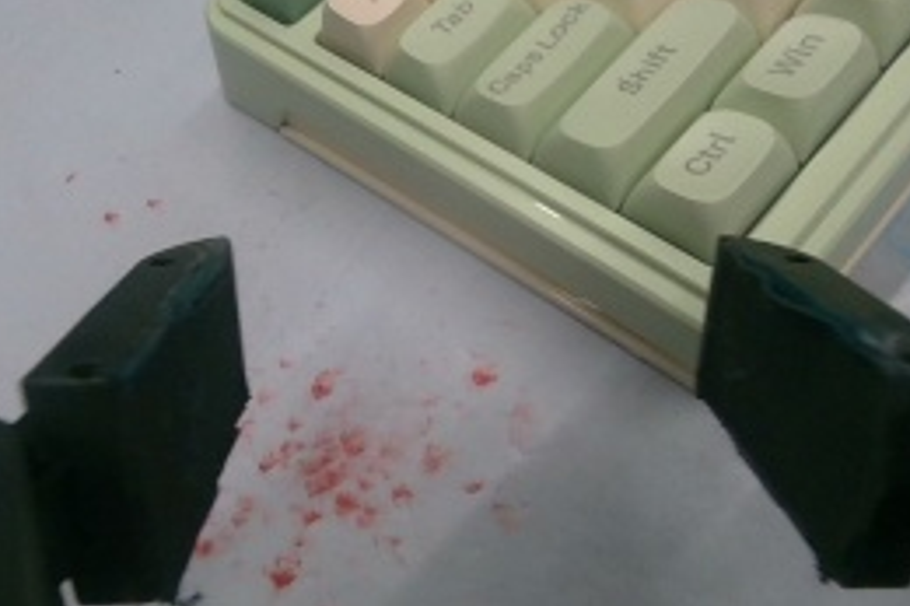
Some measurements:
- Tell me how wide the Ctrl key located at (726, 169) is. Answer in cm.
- Best guess: 2.3 cm.
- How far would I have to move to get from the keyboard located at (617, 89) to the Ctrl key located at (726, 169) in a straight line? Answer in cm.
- approx 2.4 cm
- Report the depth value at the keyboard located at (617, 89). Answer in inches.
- It's about 4.9 in away.
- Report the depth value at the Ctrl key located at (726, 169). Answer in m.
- It's about 0.114 m away.
